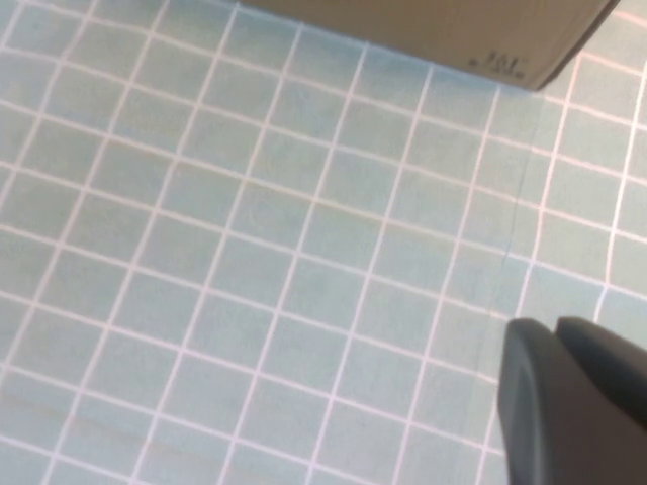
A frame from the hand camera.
From the camera, how far is the bare green gridded worktop seen at (254, 254) in millimeters? (Use "missing" if it's out of view.) 396 mm
